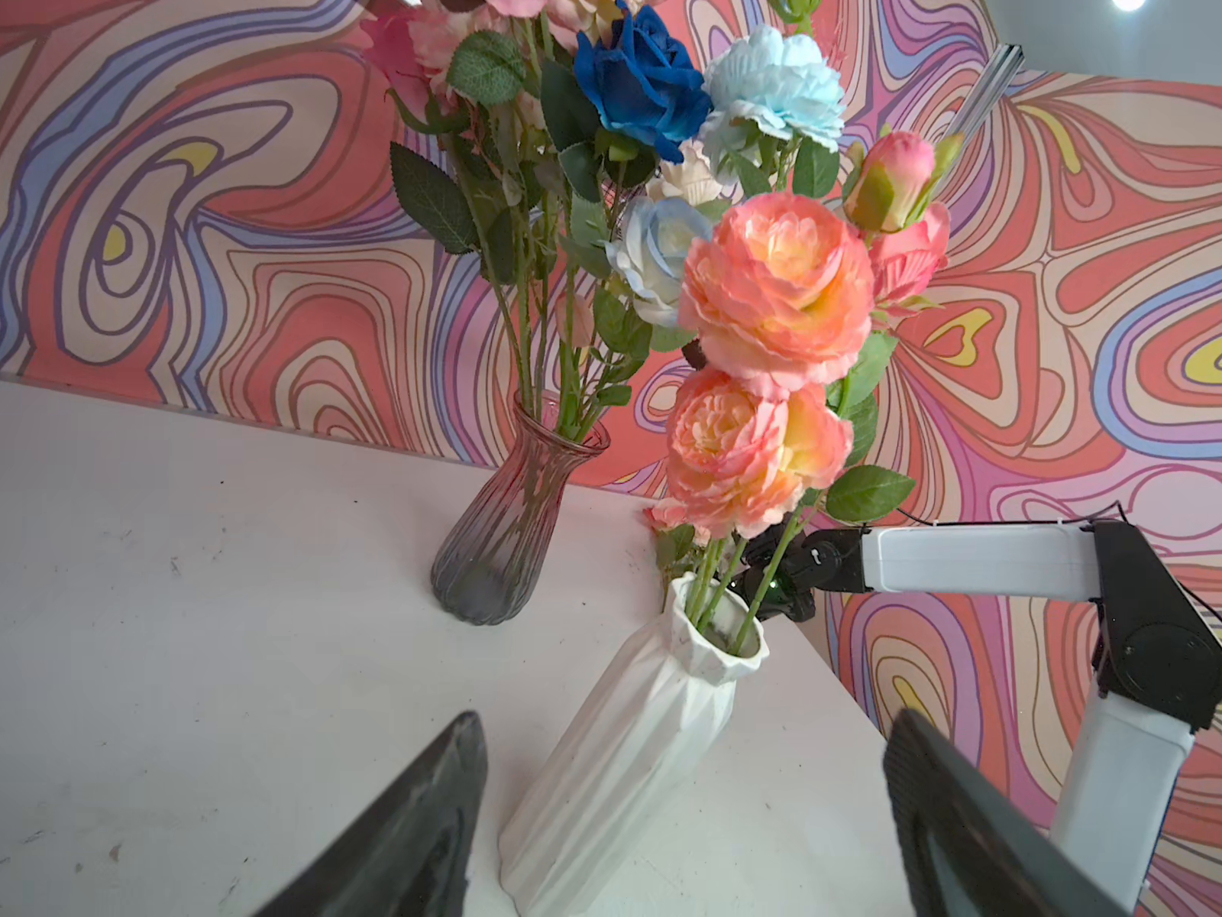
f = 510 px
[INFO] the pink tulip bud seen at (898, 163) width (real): 22 mm
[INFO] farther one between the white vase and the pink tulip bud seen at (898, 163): the white vase
